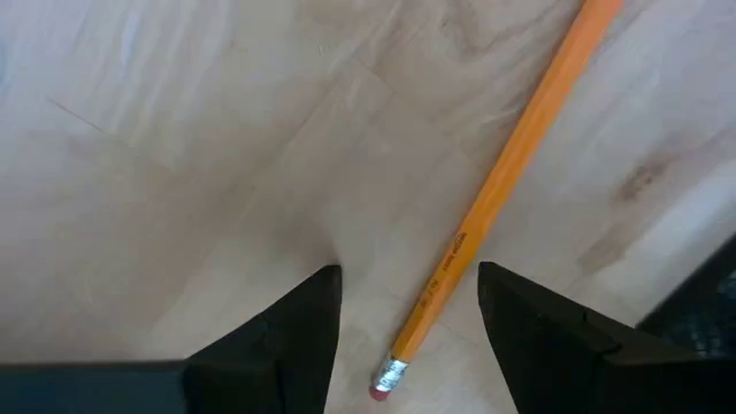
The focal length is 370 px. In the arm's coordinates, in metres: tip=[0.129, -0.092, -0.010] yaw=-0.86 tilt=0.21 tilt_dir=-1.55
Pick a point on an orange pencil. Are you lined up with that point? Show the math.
Orange pencil: pixel (541, 122)
Going straight down, the gripper lands at: (405, 275)
Offset right in the picture ~ 0.029 m
Offset up in the picture ~ 0.045 m
Picture right, in the arm's axes = (cos(yaw), sin(yaw)) = (cos(-0.86), sin(-0.86)) = (0.652, -0.758)
Picture up, in the arm's axes = (-sin(yaw), cos(yaw)) = (0.758, 0.652)
Move = offset right * picture right + offset up * picture up = 0.029 * (0.652, -0.758) + 0.045 * (0.758, 0.652) = (0.053, 0.007) m
Goal = tip + move = (0.129, -0.092) + (0.053, 0.007) = (0.182, -0.085) m
Distance to move = sqrt(0.053**2 + 0.007**2) = 0.053 m
Lined up (within 0.02 m)? 0.053 >= 0.02, so no
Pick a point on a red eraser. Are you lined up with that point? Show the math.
Red eraser: pixel (380, 396)
Going straight down, the gripper lands at: (405, 275)
Offset right in the picture ~ -0.010 m
Offset up in the picture ~ -0.040 m
Picture right, in the arm's axes = (cos(yaw), sin(yaw)) = (cos(-0.86), sin(-0.86)) = (0.652, -0.758)
Picture up, in the arm's axes = (-sin(yaw), cos(yaw)) = (0.758, 0.652)
Move = offset right * picture right + offset up * picture up = -0.010 * (0.652, -0.758) + (-0.040) * (0.758, 0.652) = (-0.037, -0.019) m
Goal = tip + move = (0.129, -0.092) + (-0.037, -0.019) = (0.092, -0.111) m
Distance to move = sqrt((-0.037)**2 + (-0.019)**2) = 0.042 m
Lined up (within 0.02 m)? 0.042 >= 0.02, so no
